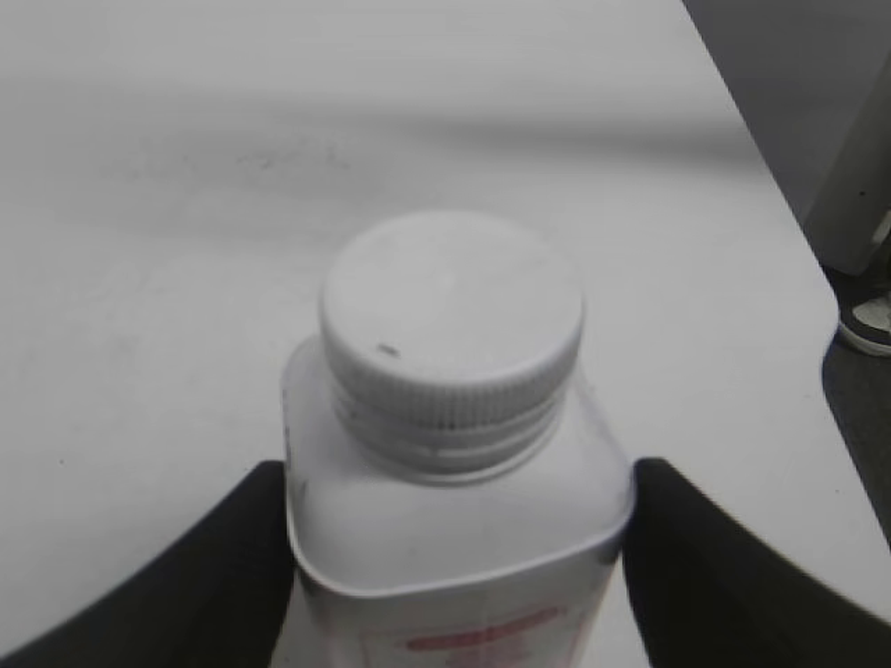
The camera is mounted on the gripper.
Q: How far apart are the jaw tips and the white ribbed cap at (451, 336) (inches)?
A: Approximately 1.6 in
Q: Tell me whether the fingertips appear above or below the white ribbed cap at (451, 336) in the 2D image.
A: Below
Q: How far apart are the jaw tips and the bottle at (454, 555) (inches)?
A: Approximately 0.8 in
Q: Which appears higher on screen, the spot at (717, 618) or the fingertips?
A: The fingertips
